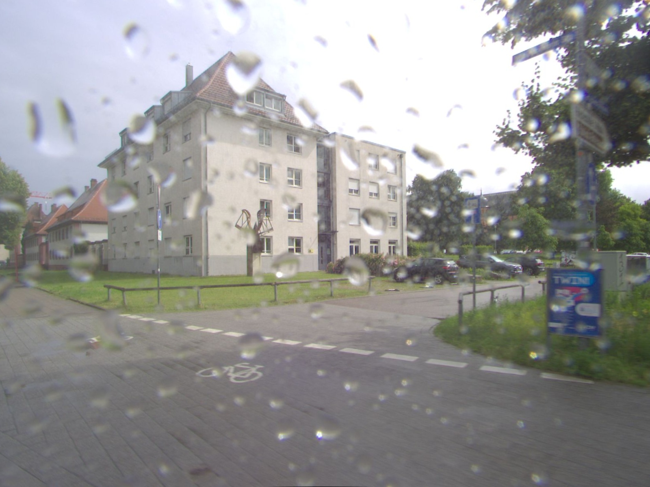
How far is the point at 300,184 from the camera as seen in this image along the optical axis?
33596 mm

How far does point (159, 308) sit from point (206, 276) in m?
15.5

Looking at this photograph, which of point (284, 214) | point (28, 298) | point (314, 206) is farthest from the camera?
point (314, 206)

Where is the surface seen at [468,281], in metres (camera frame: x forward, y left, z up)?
(22.96, -8.22, -2.08)

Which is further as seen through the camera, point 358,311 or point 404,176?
point 404,176

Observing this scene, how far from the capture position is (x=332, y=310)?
11.4 metres

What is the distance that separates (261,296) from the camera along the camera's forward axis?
14.8 metres

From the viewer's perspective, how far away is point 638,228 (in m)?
60.7

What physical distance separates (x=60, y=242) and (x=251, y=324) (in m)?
71.7

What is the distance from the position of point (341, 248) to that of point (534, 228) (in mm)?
17100

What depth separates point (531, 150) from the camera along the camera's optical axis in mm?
9629

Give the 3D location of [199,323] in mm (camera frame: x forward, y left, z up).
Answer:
(9107, 2893, -1776)

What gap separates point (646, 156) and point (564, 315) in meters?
4.77

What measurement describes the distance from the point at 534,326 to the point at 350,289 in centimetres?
1104

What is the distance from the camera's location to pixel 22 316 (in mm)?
11089

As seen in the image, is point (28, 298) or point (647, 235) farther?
point (647, 235)

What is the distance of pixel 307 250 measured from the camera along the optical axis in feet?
110

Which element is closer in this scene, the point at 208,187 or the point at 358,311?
the point at 358,311

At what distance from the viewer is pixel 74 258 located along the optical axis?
58129mm

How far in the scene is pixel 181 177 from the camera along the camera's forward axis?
29.9 meters

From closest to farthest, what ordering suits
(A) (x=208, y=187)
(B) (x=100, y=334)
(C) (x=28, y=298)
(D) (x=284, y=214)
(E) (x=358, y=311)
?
(B) (x=100, y=334) < (E) (x=358, y=311) < (C) (x=28, y=298) < (A) (x=208, y=187) < (D) (x=284, y=214)

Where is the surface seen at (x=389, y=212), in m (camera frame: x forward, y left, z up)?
(41.20, -6.60, 3.13)

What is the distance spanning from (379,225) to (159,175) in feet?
68.5
